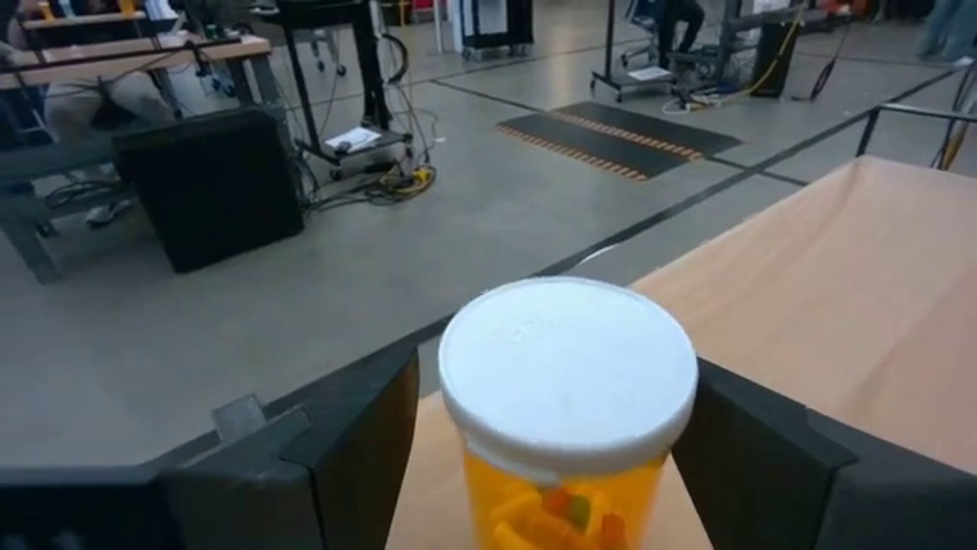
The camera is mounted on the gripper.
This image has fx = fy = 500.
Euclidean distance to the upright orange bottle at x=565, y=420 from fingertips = 30 mm
